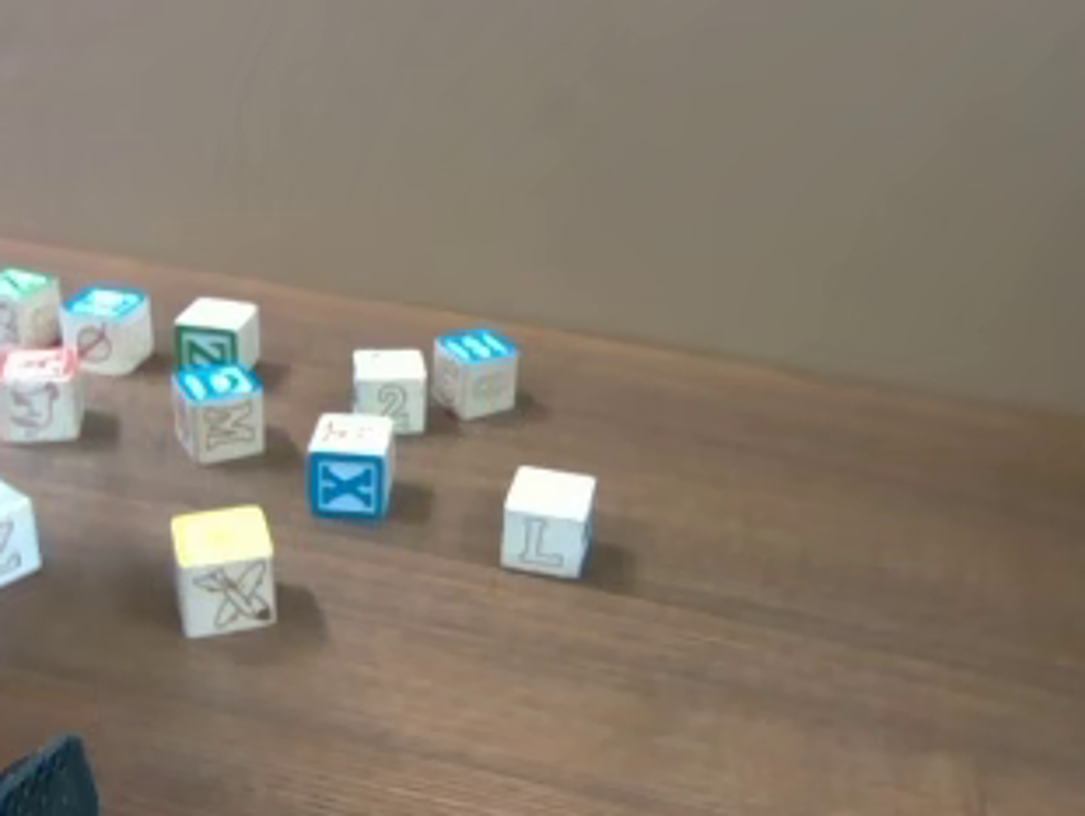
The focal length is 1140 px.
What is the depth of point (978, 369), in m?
0.62
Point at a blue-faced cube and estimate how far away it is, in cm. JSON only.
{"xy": [348, 453], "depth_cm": 44.1}
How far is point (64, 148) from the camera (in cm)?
64.8
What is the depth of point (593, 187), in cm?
61.0
